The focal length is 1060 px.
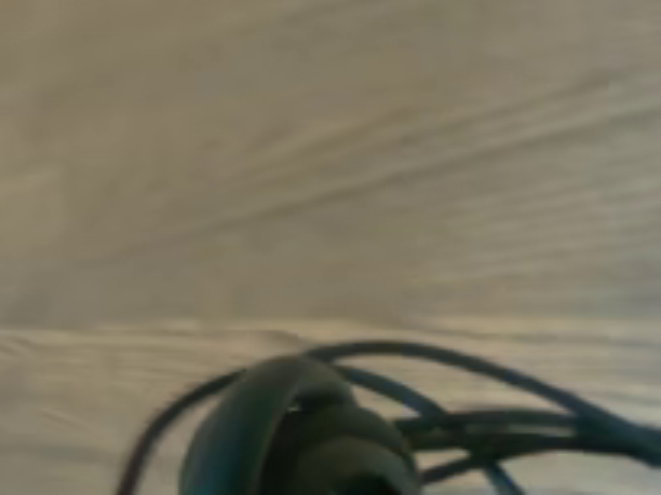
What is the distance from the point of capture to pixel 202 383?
52.4 centimetres

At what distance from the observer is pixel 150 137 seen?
2.167ft

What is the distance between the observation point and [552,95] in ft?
1.64

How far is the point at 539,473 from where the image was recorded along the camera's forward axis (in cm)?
40.7

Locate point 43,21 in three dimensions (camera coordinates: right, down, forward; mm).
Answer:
(-233, -184, 828)

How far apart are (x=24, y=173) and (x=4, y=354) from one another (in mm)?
154

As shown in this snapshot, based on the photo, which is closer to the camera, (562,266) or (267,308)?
(562,266)

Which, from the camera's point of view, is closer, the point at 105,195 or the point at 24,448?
the point at 24,448

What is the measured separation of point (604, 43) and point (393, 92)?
0.11 metres

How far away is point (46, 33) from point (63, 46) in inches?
1.47

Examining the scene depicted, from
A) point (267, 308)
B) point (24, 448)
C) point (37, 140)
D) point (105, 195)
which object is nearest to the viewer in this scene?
point (267, 308)

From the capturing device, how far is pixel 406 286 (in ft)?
1.60

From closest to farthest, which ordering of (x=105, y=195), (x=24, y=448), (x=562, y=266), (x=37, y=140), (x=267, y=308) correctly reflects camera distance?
1. (x=562, y=266)
2. (x=267, y=308)
3. (x=24, y=448)
4. (x=105, y=195)
5. (x=37, y=140)

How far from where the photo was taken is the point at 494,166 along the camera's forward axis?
1.624 ft

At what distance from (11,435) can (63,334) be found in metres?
0.07

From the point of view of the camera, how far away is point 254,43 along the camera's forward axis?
25.57 inches

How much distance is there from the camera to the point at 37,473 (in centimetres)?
55.6

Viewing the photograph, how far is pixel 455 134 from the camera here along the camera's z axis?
0.52 m

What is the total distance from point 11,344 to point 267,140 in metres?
0.20

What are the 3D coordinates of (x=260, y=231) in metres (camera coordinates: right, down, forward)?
(-0.038, -0.009, 0.557)

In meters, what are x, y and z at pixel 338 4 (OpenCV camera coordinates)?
(0.003, -0.143, 0.625)

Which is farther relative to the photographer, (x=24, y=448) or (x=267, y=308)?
(x=24, y=448)
